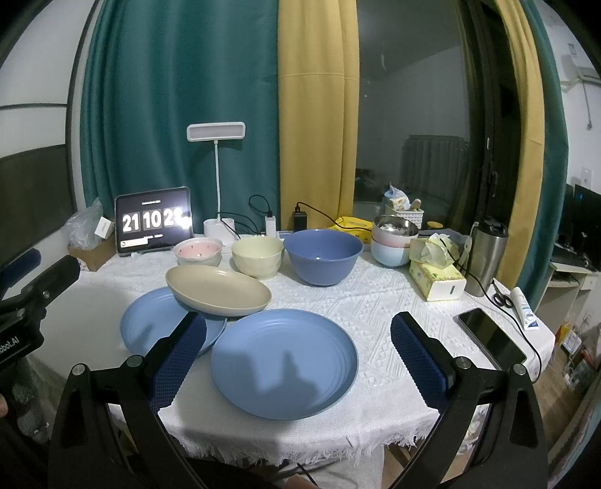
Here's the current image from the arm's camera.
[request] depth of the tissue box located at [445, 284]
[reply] 37.7 cm.
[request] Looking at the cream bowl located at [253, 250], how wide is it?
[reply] 10.0 cm.
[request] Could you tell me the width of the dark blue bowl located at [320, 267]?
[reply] 12.5 cm.
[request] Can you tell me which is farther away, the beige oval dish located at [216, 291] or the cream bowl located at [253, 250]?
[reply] The cream bowl.
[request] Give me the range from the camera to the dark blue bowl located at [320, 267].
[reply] 41.2 cm.
